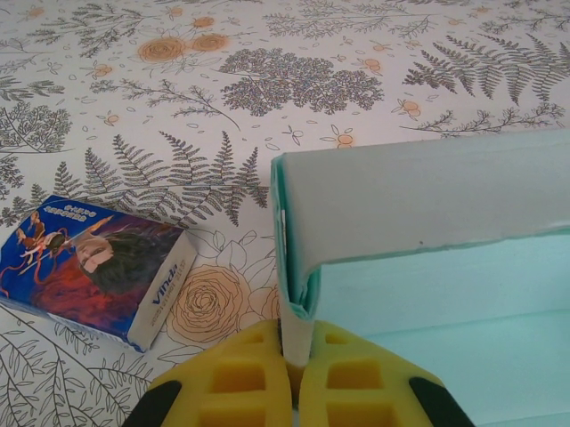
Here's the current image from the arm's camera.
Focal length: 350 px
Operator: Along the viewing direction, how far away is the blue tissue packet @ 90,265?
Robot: Approximately 15cm
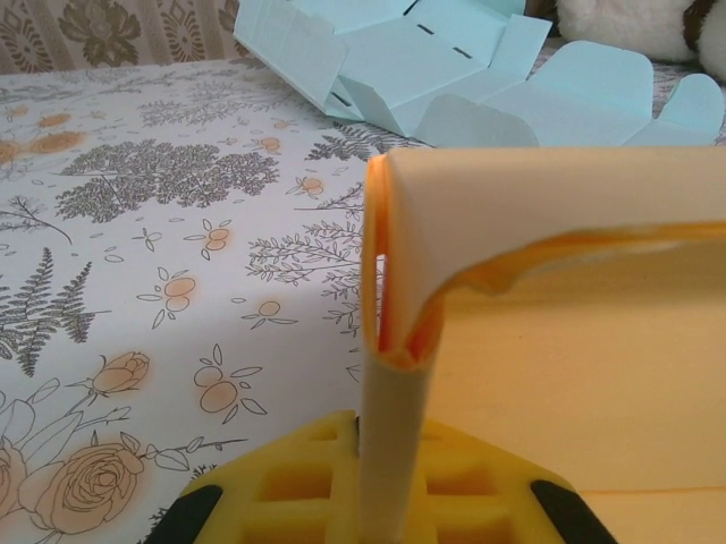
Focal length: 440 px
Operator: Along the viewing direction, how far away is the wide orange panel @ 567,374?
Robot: Approximately 10cm
